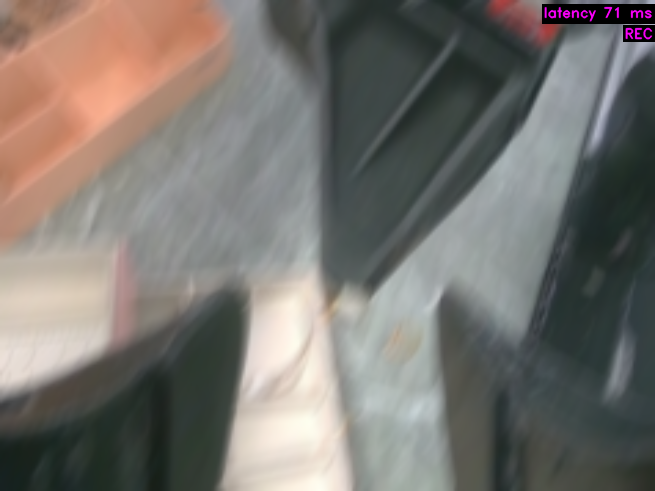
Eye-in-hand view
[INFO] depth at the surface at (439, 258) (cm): 49.2
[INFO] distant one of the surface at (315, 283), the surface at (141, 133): surface at (141, 133)
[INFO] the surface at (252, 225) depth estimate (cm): 49.9
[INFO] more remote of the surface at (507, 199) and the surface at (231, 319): surface at (507, 199)
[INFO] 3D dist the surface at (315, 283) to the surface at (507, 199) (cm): 19.9
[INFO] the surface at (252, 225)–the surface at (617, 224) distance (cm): 30.3
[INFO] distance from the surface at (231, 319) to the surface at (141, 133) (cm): 44.3
